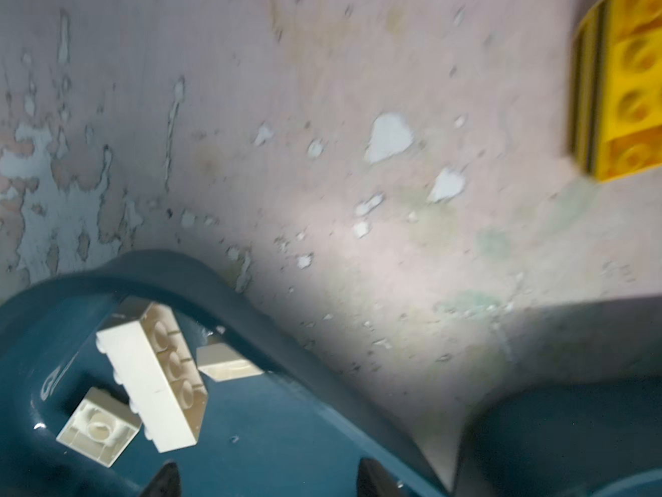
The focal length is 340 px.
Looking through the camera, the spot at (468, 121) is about 6.5 in away.
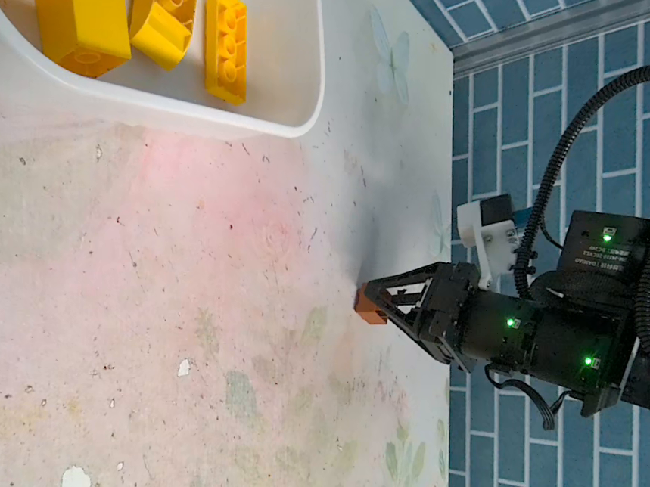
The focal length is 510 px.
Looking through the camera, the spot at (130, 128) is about 12.1 in away.
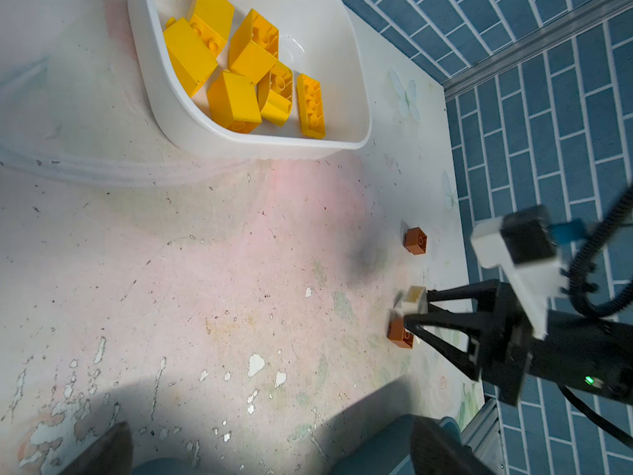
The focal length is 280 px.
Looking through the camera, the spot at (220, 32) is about 10.0 in away.
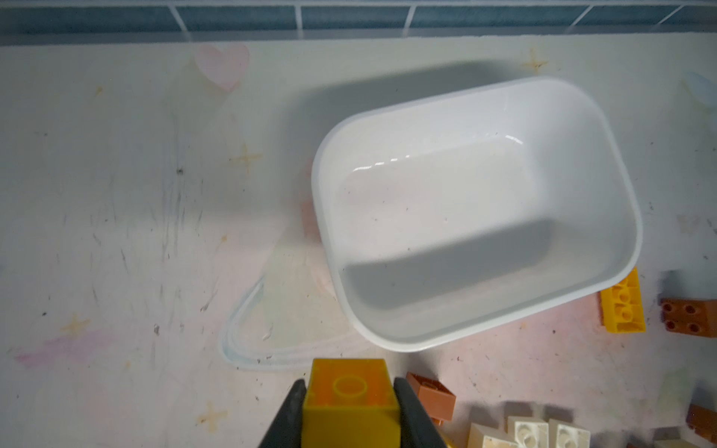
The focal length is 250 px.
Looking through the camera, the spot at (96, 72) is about 9.6 in away.
